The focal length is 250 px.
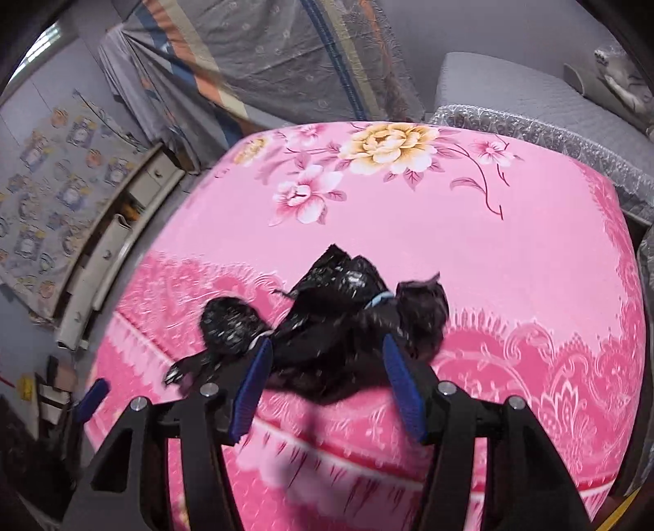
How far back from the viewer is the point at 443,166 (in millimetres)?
246

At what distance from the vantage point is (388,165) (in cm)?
27.5

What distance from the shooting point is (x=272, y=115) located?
1.199 metres

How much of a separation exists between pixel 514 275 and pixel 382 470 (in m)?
0.181

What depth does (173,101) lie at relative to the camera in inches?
47.55

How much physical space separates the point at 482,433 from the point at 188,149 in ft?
7.414

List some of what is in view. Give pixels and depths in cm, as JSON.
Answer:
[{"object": "bag", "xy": [327, 323], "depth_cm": 15.5}]

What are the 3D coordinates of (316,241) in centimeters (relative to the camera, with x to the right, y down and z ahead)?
(-1.1, -3.7, 25.1)

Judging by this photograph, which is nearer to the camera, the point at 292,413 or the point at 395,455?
the point at 395,455

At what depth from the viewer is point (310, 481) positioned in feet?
0.468

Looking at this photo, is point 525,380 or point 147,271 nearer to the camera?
point 525,380

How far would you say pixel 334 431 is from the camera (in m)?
0.160

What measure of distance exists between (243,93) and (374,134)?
50.56 inches

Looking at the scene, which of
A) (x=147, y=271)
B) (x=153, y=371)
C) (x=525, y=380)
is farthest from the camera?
(x=147, y=271)

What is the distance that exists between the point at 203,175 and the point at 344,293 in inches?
83.69

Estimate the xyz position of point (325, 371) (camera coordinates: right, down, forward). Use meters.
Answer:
(-0.001, 0.059, 0.152)

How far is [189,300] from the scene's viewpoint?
273 mm

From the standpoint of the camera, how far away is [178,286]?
293 mm
